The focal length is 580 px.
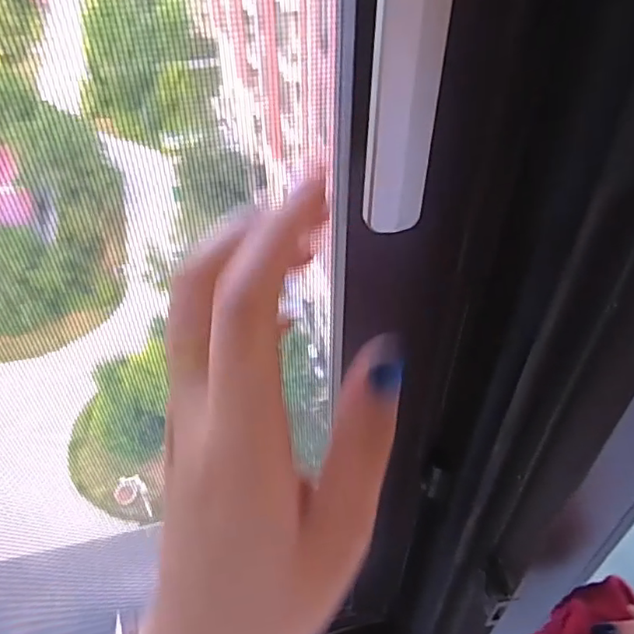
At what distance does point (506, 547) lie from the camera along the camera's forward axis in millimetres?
305

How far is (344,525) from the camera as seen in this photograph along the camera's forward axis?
0.493ft

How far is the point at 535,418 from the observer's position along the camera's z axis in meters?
0.25

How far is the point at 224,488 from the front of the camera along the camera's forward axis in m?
0.14

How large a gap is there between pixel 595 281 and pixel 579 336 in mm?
24

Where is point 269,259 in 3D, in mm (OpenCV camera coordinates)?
(-12, -13, 149)

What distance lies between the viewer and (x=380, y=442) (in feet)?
0.51

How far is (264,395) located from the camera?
143 mm

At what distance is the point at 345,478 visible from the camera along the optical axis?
0.501ft

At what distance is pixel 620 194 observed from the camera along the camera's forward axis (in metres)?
0.18

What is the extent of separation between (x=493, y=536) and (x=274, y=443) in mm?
214

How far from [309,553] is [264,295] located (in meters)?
0.07

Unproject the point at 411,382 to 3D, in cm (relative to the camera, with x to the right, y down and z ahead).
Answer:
(5.2, 3.7, 31.0)

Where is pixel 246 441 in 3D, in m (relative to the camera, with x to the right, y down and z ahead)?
(-0.017, 0.032, 0.142)

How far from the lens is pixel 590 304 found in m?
0.20
